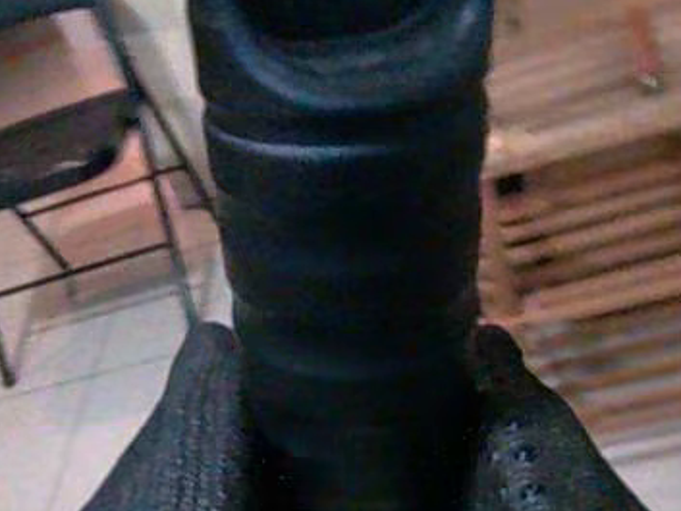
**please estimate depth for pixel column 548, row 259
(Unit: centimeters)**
Pixel column 548, row 259 sits about 88.5 cm away.

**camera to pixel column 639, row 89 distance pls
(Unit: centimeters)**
The camera is 68.7 cm from pixel column 639, row 89.

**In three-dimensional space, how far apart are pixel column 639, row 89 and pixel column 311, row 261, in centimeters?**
Close to 69.0 cm.

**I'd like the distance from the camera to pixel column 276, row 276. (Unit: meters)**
Around 0.063 m.

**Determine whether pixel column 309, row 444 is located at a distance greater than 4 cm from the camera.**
yes

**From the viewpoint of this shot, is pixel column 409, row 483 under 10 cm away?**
yes

